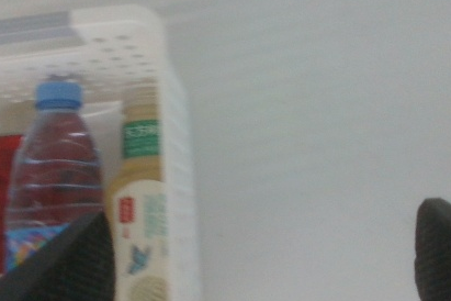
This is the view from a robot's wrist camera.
(1) gap between jaw tips and the yellowish green-labelled bottle seen at (143, 214)? Give it in cm. Number only.
Solution: 26.2
